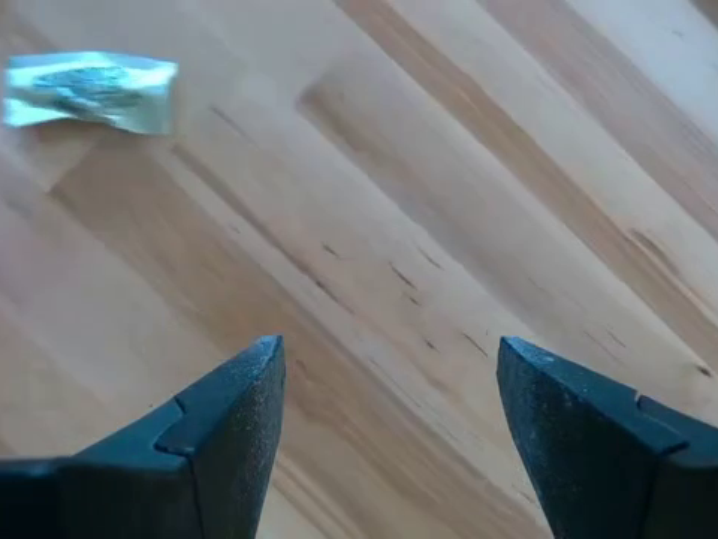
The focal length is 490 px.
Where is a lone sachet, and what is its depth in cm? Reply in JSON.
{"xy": [91, 90], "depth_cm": 18.3}
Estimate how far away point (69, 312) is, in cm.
18.5
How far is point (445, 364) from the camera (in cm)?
20.1
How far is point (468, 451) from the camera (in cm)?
20.1
